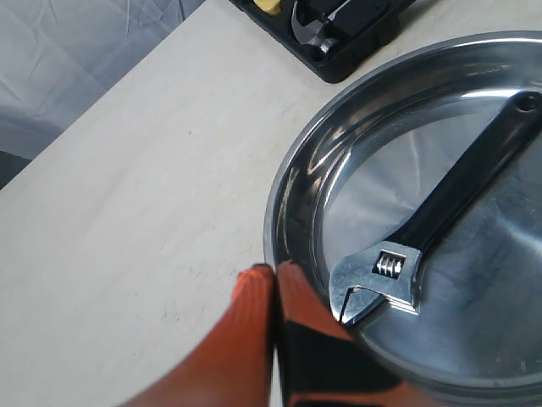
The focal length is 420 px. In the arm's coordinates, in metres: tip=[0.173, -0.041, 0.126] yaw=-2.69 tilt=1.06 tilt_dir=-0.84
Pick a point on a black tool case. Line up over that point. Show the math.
Black tool case: at (366, 25)
Spot straight below the gripper: (390, 390)
Error right in the image: about 0.032 m (as if seen from straight overhead; perspective puts the point's pixel left of the landing spot)
Error up in the image: about 0.274 m
Image right, in the arm's axes = (cos(yaw), sin(yaw)) = (cos(-2.69), sin(-2.69)) = (-0.900, -0.436)
Image up, in the arm's axes = (-sin(yaw), cos(yaw)) = (0.436, -0.900)
Move = error right * image right + error up * image up = 0.032 * (-0.900, -0.436) + 0.274 * (0.436, -0.900) = (0.091, -0.261) m
New position = tip + move = (0.173, -0.041) + (0.091, -0.261) = (0.264, -0.302) m
Length of the move = sqrt(0.091^2 + (-0.261)^2) = 0.276 m
Lined up already (within 0.02 m)? 0.276 >= 0.02, so no
